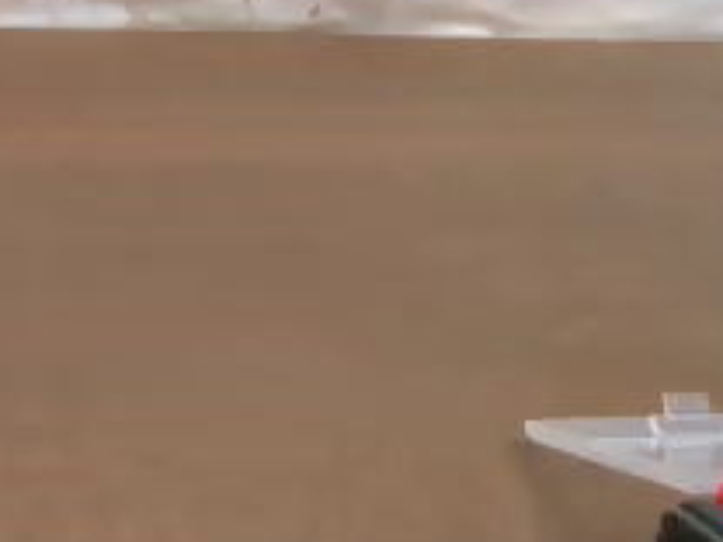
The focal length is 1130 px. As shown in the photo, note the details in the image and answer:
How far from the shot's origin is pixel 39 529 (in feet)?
1.012

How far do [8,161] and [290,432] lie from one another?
0.186m

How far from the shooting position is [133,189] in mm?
468

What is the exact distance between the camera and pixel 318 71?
1.957 feet

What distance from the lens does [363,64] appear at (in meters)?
0.615

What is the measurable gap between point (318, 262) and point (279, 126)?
0.364 feet

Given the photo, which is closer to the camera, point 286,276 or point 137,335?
point 137,335

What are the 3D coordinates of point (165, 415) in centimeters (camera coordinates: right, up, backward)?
(-6.2, -4.6, -35.9)

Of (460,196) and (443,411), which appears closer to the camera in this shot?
(443,411)

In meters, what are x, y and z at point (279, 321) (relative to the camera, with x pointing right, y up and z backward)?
(-0.030, -0.018, -0.413)

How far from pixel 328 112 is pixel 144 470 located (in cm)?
26.4

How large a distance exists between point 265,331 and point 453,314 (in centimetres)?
7.4

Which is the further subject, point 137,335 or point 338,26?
point 338,26

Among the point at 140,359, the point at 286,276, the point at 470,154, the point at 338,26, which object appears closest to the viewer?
the point at 140,359

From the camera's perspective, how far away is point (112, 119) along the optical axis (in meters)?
0.511

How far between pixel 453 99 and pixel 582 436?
24.8 cm

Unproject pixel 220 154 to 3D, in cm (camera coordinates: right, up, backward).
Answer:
(-6.3, 5.2, -50.5)

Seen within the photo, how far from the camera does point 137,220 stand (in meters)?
0.448

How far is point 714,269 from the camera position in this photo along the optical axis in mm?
506

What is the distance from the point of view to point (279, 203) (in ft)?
1.576

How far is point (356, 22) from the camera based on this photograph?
2.129 ft

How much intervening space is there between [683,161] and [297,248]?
0.723 ft

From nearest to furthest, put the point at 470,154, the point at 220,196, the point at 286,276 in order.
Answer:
the point at 286,276, the point at 220,196, the point at 470,154
